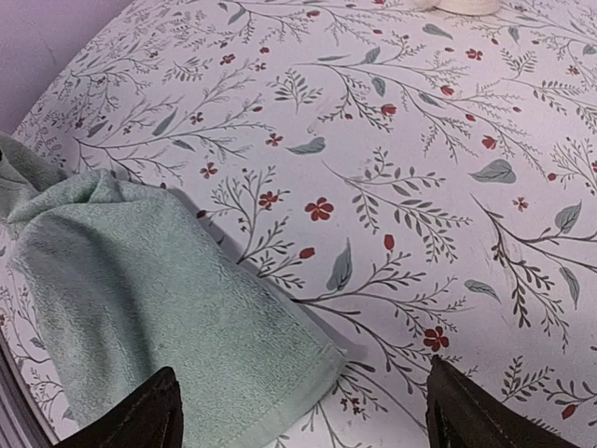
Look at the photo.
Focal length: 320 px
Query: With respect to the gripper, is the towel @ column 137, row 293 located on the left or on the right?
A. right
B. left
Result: B
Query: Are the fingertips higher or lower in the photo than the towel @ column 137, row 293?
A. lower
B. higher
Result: A
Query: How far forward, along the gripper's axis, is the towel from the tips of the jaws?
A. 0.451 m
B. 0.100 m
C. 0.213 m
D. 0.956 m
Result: B
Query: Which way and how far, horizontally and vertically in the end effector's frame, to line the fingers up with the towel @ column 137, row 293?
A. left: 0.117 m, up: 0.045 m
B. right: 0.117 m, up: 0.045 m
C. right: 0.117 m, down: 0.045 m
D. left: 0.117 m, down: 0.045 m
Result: D
